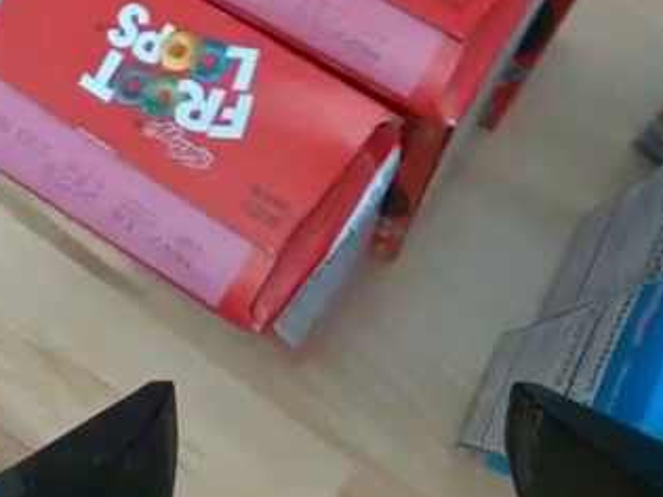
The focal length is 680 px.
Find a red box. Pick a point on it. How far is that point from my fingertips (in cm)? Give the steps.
Where the fingertips would meet: at (350, 413), depth ≈ 10.9 cm
Red box: at (121, 95), depth ≈ 10.7 cm
Ahead = object depth - fingertip depth = 10.7 - 10.9 = -0.2 cm
Right of the fingertips ≈ -3.6 cm
Down from the fingertips ≈ -5.0 cm
Total distance = √(ahead² + right² + down²) = √((-0.2)² + (-3.6)² + (-5.0)²) = 6.2 cm
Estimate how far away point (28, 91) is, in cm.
10.8
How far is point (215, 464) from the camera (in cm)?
36.6
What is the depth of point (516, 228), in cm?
21.8
